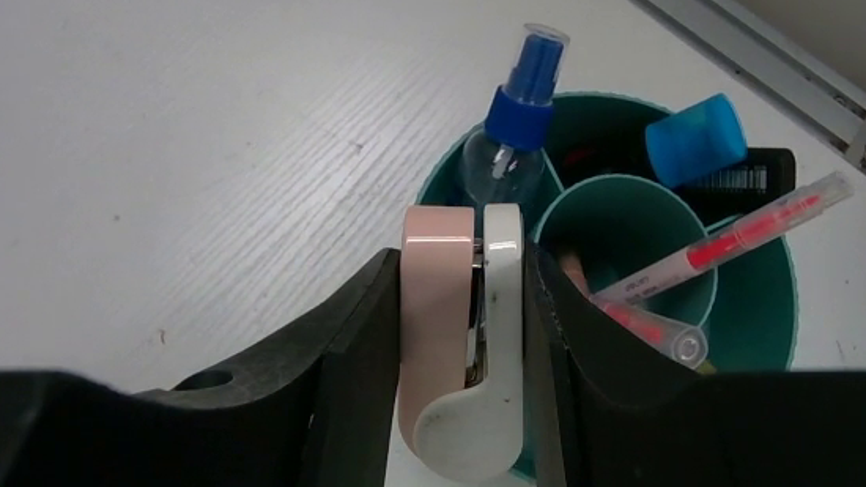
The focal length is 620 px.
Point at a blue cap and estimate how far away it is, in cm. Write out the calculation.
Pixel: (698, 141)
Endpoints: (649, 160), (739, 123)
Size in pixels = √((739 − 649)² + (160 − 123)²) = 97 px
True size ≈ 3.5 cm
Depth = focal length × true size ÷ size in pixels = 620 × 3.5 ÷ 97 = 22.4 cm
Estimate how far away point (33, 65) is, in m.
0.325
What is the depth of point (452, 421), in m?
0.143
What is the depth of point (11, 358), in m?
0.280
